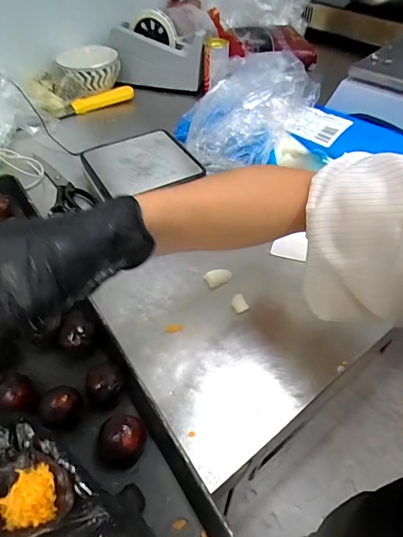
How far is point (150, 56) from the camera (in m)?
0.818
